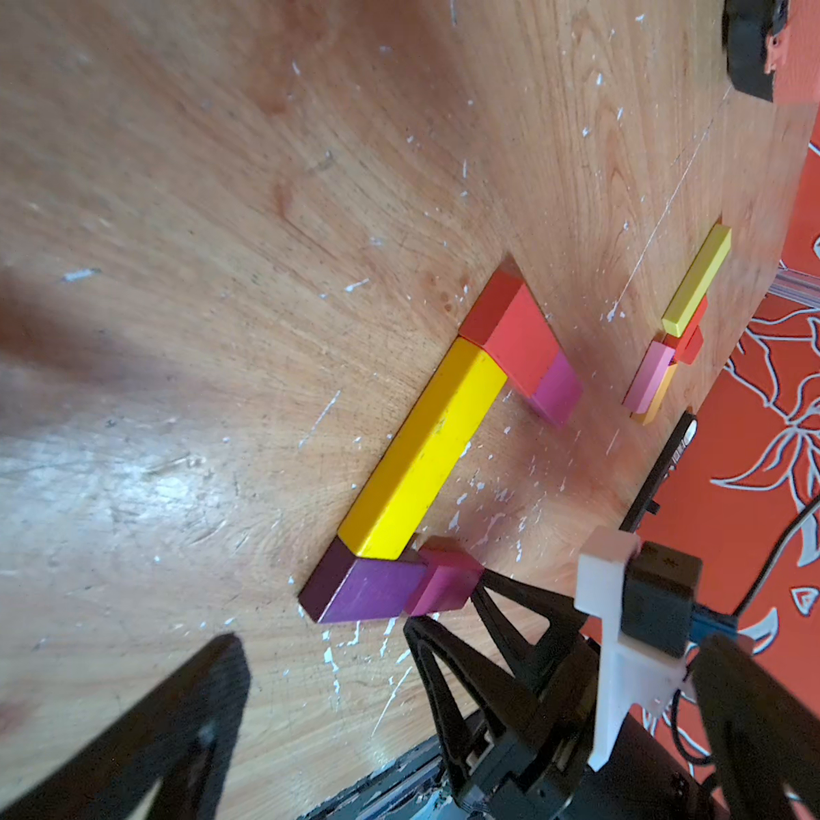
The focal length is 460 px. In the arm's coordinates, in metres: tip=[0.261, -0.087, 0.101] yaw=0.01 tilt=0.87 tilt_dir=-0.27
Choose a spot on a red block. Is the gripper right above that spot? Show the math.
Red block: pixel (513, 333)
Going straight down, the gripper lands at: (257, 452)
Gap right in the image ≈ 0.105 m
Gap up in the image ≈ -0.002 m
Image right, in the arm's axes = (cos(yaw), sin(yaw)) = (cos(0.01), sin(0.01)) = (1.000, 0.010)
Image up, in the arm's axes = (-sin(yaw), cos(yaw)) = (-0.010, 1.000)
Move = gap right × image right + gap up × image up = 0.105 × (1.000, 0.010) + (-0.002) × (-0.010, 1.000) = (0.105, -0.001) m
Goal = tip + move = (0.261, -0.087) + (0.105, -0.001) = (0.366, -0.088) m
Distance to move = √(0.105² + (-0.001)²) = 0.105 m
Lined up (within 0.02 m)? 0.105 ≥ 0.02, so no
